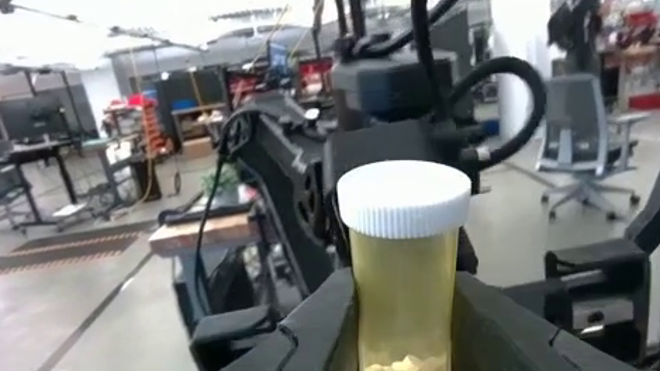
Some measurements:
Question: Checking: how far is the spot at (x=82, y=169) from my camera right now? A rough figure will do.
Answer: 5.2 m

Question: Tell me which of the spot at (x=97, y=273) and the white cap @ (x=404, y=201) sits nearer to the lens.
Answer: The white cap @ (x=404, y=201)

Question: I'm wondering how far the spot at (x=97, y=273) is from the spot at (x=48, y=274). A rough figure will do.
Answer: 0.5 m

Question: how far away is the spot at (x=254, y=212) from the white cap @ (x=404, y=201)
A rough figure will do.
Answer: 1.4 m

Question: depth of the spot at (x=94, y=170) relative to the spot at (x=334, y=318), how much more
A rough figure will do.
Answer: 5.2 m

